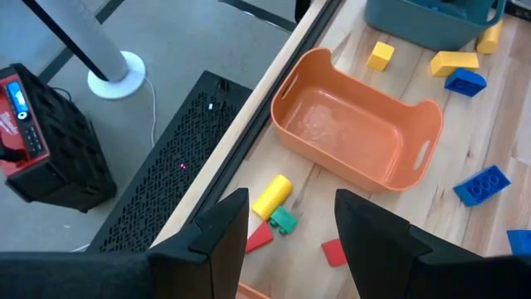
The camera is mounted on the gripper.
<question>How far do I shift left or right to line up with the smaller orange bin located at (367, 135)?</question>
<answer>With respect to the gripper tips, the lateral displacement of the smaller orange bin located at (367, 135) is 144 mm right.</answer>
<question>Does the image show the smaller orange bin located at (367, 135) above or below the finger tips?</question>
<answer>The smaller orange bin located at (367, 135) appears above the finger tips in the image.</answer>
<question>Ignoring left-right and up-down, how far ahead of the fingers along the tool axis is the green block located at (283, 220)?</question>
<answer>Measured along the approach axis, the fingertips are short of the green block located at (283, 220) by 198 mm.</answer>
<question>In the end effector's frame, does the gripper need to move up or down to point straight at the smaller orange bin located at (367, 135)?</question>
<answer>To aim directly at the smaller orange bin located at (367, 135), the end effector must shift, in its own frame, down.</answer>
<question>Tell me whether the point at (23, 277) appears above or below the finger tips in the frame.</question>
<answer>In the frame, the point at (23, 277) is below the finger tips.</answer>
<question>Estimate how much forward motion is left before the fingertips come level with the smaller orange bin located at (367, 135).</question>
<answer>Only counting the approach direction, the smaller orange bin located at (367, 135) is forward of the fingertip plane by 305 mm.</answer>
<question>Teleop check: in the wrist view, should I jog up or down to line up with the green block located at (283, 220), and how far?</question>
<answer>From the hand camera's perspective, the green block located at (283, 220) is offset from the gripper centerline by 145 mm down.</answer>
